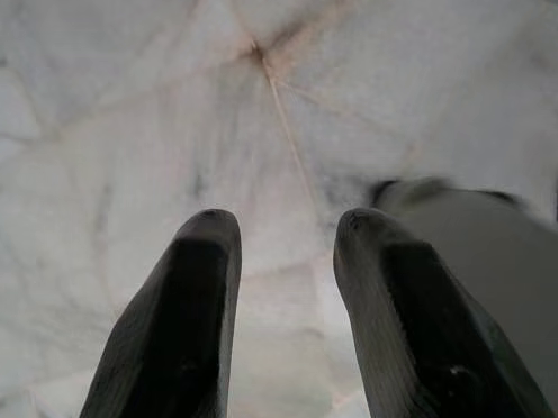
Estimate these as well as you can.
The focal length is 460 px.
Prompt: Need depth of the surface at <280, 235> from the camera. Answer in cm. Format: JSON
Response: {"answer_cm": 68.3}

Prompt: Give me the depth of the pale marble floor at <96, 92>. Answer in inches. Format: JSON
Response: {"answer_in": 28.8}

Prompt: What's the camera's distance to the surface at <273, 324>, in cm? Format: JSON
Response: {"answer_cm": 70.5}

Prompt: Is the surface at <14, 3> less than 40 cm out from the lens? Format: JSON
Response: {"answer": false}

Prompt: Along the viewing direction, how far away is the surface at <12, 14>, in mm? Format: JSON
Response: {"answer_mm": 779}

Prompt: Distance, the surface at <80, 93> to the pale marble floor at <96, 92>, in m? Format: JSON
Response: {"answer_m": 0.033}

